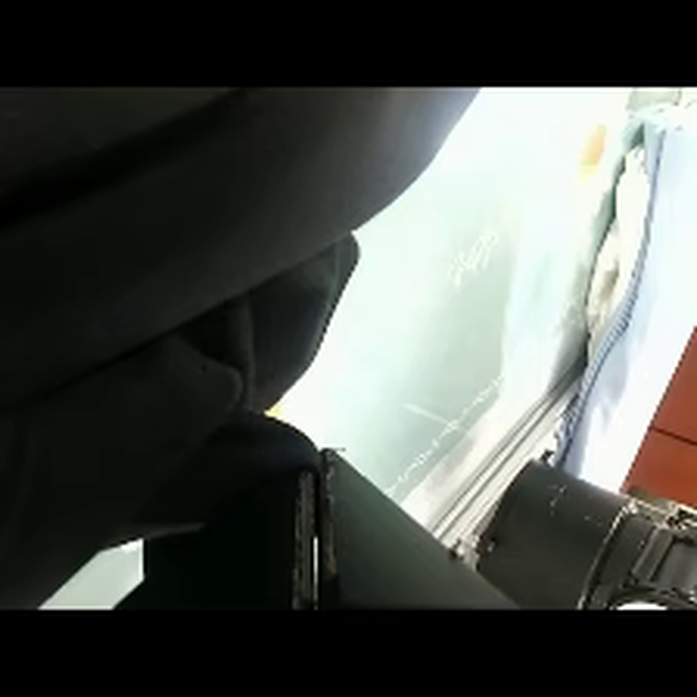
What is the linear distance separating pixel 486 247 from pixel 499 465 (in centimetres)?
18.9

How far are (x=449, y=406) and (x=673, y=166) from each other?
0.826 ft

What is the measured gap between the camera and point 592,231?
19.14 inches

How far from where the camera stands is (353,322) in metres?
0.287

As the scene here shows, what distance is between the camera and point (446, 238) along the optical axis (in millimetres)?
324

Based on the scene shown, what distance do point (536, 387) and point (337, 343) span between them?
266mm

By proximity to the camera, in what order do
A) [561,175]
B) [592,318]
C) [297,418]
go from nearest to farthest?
[297,418] → [561,175] → [592,318]

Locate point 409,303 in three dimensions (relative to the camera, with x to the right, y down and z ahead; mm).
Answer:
(36, -24, 318)

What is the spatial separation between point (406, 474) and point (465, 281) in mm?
103

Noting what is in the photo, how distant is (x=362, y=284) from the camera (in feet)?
0.926

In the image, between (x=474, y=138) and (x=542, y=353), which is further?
(x=542, y=353)

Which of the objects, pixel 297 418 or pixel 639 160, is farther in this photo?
pixel 639 160

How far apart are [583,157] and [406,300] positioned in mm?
179

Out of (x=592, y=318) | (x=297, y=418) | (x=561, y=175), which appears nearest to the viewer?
(x=297, y=418)

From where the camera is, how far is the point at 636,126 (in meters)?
0.479

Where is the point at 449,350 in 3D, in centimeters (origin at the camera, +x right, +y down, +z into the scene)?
(6.2, -0.5, 37.1)

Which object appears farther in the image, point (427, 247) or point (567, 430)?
point (567, 430)

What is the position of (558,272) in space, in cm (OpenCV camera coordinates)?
(14.4, -5.4, 46.0)

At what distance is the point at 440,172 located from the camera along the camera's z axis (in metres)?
0.299

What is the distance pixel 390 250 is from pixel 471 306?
96 mm

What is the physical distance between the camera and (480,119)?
1.017 ft

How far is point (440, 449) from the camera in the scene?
40.9 cm

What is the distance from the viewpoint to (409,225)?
29.4 cm
